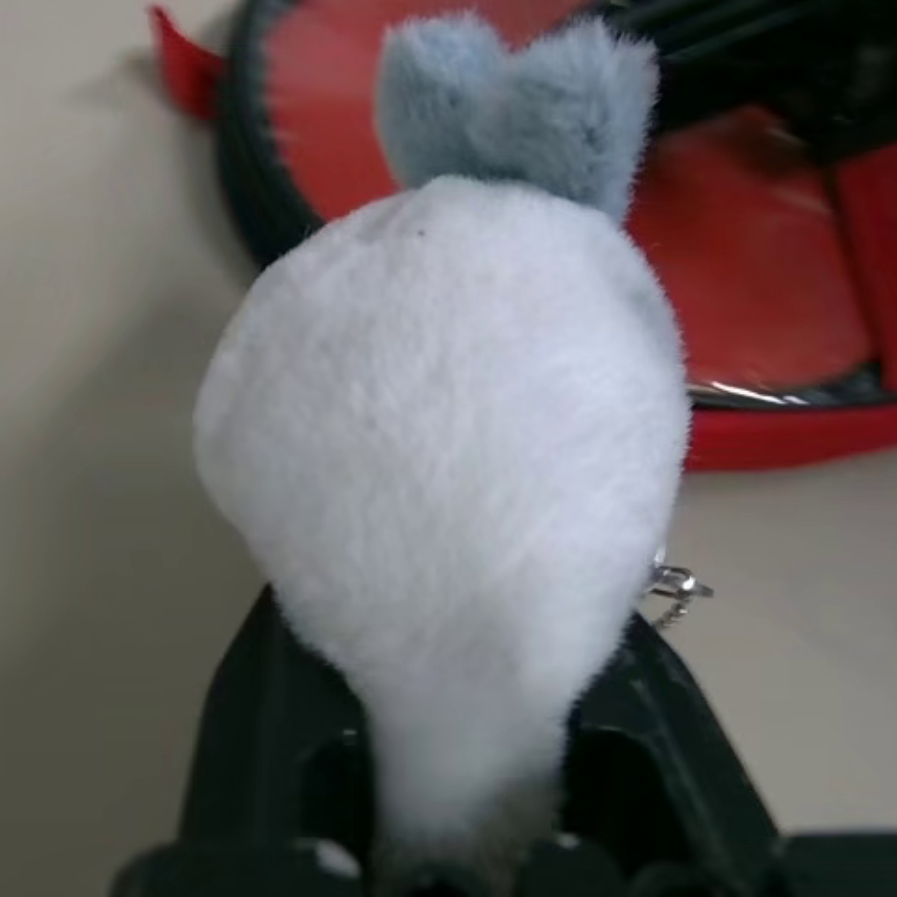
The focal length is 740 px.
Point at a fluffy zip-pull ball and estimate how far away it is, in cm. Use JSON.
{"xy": [447, 468], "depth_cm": 5.8}
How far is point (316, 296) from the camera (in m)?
0.067
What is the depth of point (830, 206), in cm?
16.8
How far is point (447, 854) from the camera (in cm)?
6.1
